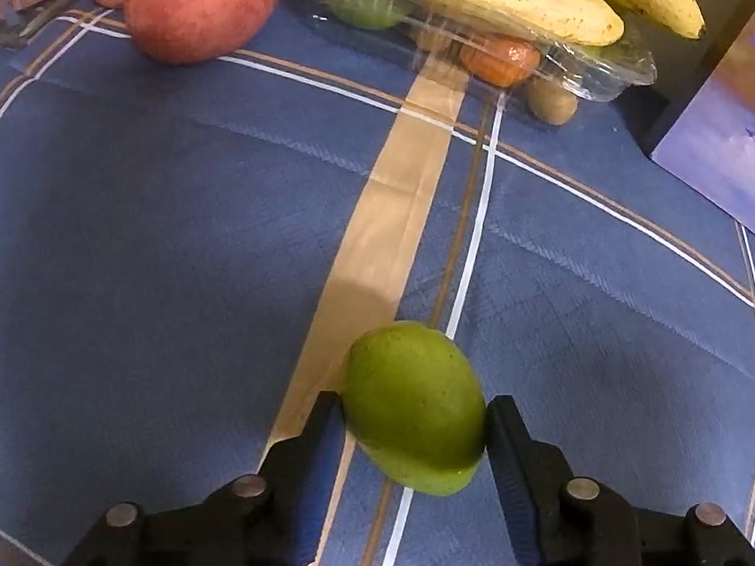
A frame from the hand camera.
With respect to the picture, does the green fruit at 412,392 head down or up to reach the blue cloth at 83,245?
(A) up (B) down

A

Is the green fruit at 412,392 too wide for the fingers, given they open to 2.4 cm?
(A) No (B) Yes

B

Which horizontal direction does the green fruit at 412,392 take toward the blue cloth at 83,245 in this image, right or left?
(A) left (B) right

A

